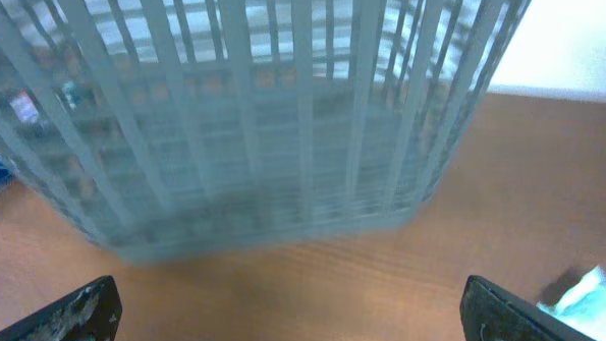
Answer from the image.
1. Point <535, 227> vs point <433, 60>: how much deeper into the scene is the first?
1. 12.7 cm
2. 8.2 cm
1
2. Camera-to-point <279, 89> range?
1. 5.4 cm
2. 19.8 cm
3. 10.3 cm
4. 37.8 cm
2
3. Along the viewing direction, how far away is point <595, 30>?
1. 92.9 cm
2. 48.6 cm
2
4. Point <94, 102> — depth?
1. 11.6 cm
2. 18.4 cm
2
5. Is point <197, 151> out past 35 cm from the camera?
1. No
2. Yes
1
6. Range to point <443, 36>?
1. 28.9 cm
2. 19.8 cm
2
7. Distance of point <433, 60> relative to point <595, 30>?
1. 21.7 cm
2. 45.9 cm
2
